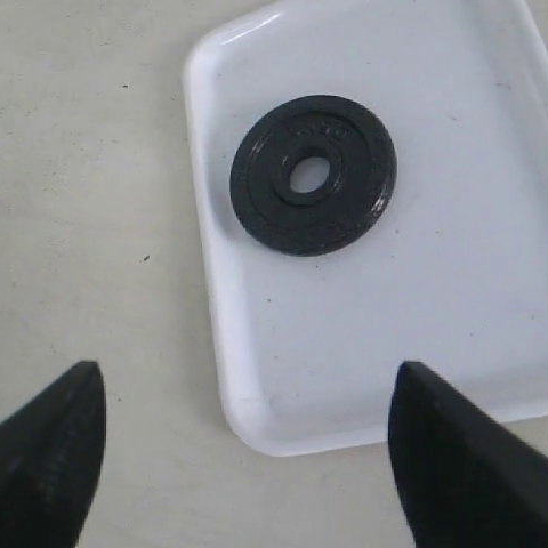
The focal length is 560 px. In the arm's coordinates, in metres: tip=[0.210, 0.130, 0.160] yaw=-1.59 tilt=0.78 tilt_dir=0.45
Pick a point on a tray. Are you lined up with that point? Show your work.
Tray: pixel (481, 344)
Spot straight below the gripper: (384, 423)
Error right in the picture ~ 0.045 m
Error up in the picture ~ 0.035 m
Picture right, in the arm's axes = (cos(yaw), sin(yaw)) = (cos(-1.59), sin(-1.59)) = (-0.019, -1.000)
Picture up, in the arm's axes = (-sin(yaw), cos(yaw)) = (1.000, -0.019)
Move = error right * picture right + error up * picture up = 0.045 * (-0.019, -1.000) + 0.035 * (1.000, -0.019) = (0.034, -0.046) m
Goal = tip + move = (0.210, 0.130) + (0.034, -0.046) = (0.244, 0.084) m
Distance to move = sqrt(0.034**2 + (-0.046)**2) = 0.057 m
Lined up (within 0.02 m)? 0.057 >= 0.02, so no
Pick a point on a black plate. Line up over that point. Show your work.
Black plate: pixel (312, 174)
Spot straight below the gripper: (384, 423)
Error right in the picture ~ -0.032 m
Error up in the picture ~ 0.134 m
Picture right, in the arm's axes = (cos(yaw), sin(yaw)) = (cos(-1.59), sin(-1.59)) = (-0.019, -1.000)
Picture up, in the arm's axes = (-sin(yaw), cos(yaw)) = (1.000, -0.019)
Move = error right * picture right + error up * picture up = -0.032 * (-0.019, -1.000) + 0.134 * (1.000, -0.019) = (0.135, 0.029) m
Goal = tip + move = (0.210, 0.130) + (0.135, 0.029) = (0.345, 0.159) m
Distance to move = sqrt(0.135**2 + 0.029**2) = 0.138 m
Lined up before the move (within 0.02 m)? 0.138 >= 0.02, so no
